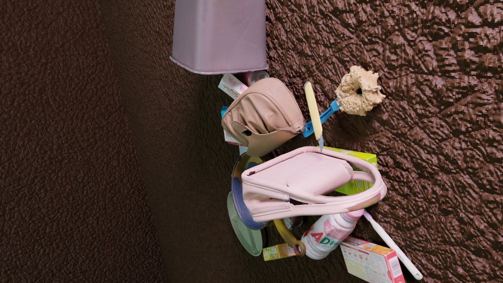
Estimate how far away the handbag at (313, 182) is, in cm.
62.5
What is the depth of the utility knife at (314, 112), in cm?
69.5
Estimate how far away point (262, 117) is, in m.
0.747
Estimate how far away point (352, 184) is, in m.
0.696
